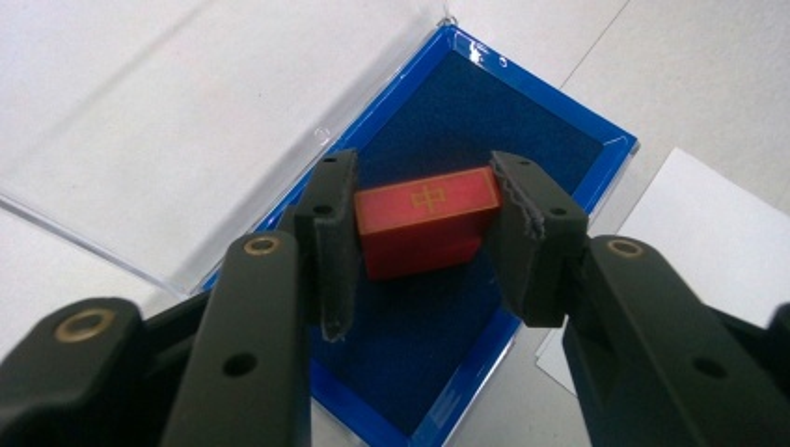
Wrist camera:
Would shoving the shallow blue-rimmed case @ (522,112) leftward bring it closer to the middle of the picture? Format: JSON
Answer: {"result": "yes"}
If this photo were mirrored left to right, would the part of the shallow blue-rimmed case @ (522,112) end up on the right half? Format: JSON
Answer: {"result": "no"}
